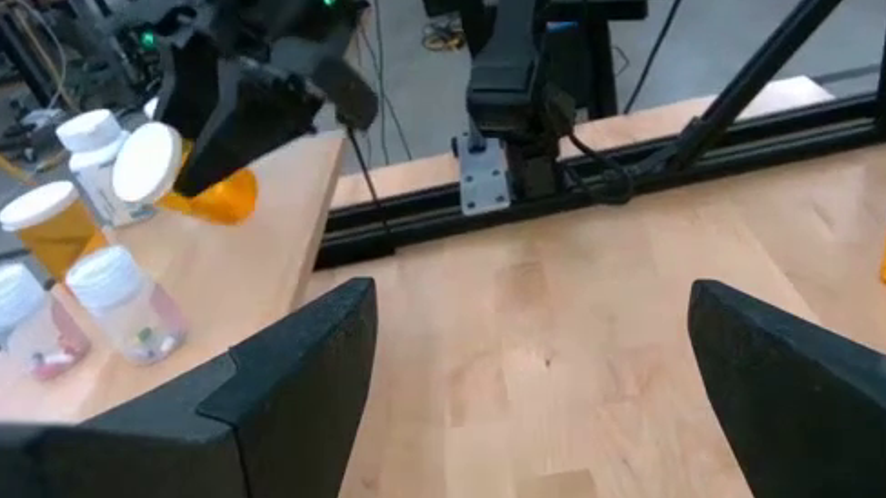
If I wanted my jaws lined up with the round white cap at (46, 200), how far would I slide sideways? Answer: Left 11.4 in.
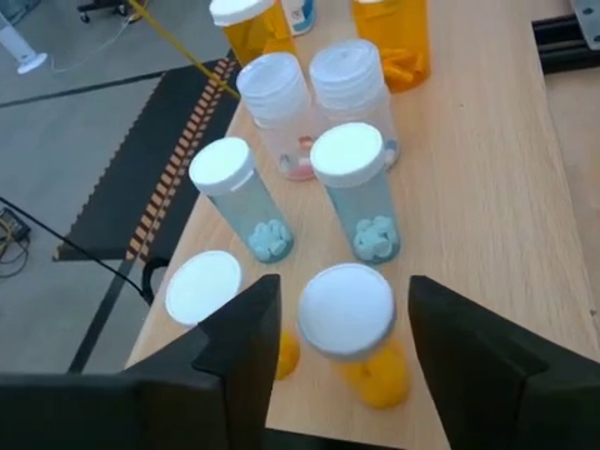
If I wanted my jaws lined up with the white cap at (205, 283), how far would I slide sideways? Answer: Left 1.6 in.
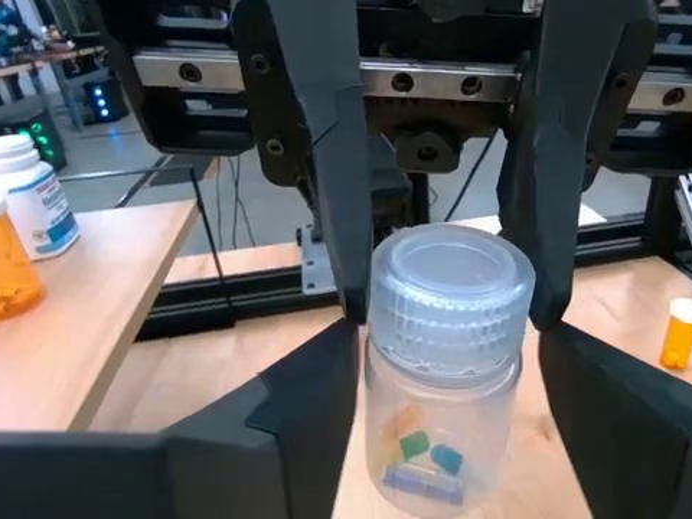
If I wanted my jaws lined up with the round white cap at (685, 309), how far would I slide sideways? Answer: Right 8.9 in.
